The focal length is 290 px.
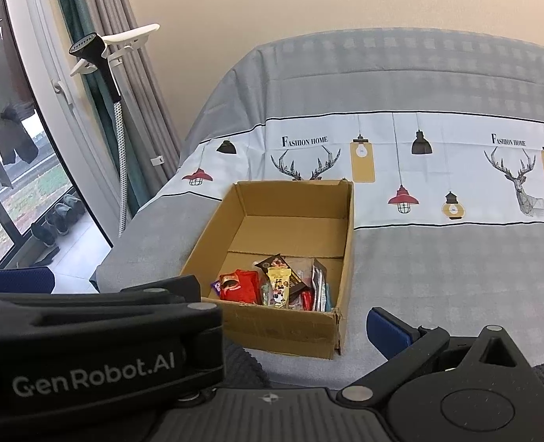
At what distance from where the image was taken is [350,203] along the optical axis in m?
0.57

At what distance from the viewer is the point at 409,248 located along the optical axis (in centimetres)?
59.5

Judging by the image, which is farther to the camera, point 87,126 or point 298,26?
point 87,126

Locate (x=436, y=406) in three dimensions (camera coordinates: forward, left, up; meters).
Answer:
(0.045, -0.035, -0.038)

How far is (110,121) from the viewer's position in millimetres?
925

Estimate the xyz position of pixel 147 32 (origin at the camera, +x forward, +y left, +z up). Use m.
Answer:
(0.670, 0.358, 0.555)

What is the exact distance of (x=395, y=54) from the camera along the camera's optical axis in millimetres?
679

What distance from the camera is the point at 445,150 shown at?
2.185 ft

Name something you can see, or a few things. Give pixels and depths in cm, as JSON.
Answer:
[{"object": "box", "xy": [286, 199], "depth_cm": 68.7}]

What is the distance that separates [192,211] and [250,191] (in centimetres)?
15.5

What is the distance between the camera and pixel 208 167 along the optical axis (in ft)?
2.41

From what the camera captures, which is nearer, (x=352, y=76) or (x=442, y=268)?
(x=442, y=268)

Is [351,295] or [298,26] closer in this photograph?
[351,295]

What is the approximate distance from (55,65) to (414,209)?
1.34 metres

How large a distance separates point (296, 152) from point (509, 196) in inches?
23.69

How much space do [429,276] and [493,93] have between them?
1.913 ft

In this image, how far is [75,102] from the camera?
0.92 meters

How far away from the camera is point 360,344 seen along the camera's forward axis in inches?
17.95
